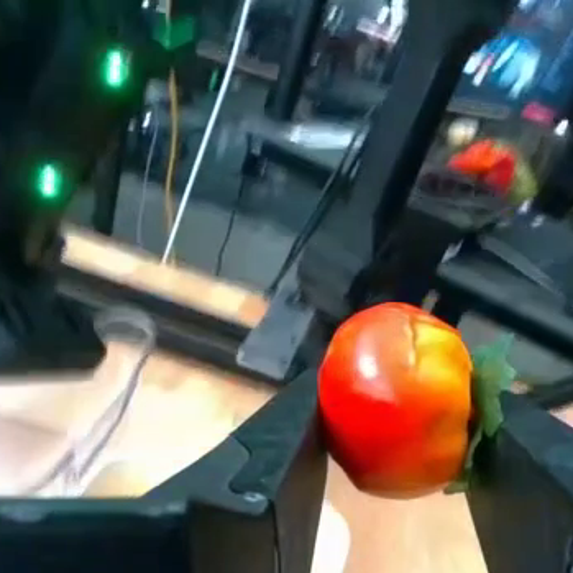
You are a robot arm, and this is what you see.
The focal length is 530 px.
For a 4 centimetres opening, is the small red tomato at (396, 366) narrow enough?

Yes

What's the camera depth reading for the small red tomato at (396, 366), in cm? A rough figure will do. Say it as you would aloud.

Nine centimetres

